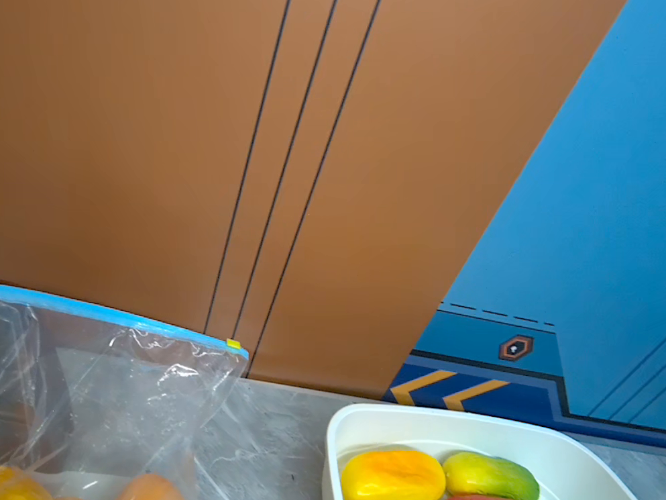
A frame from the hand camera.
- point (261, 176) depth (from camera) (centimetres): 46.7
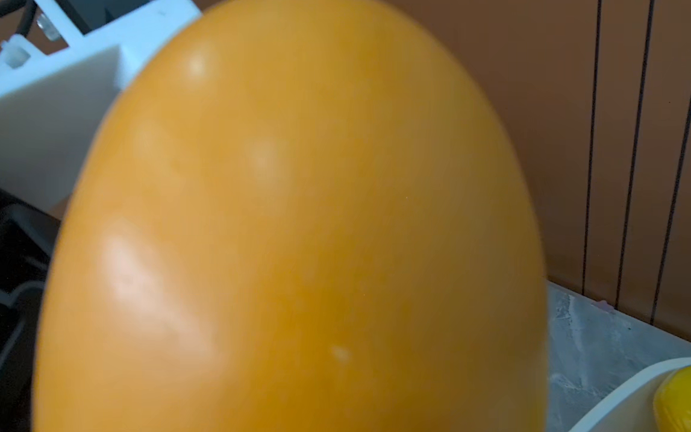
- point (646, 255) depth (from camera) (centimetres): 42.5
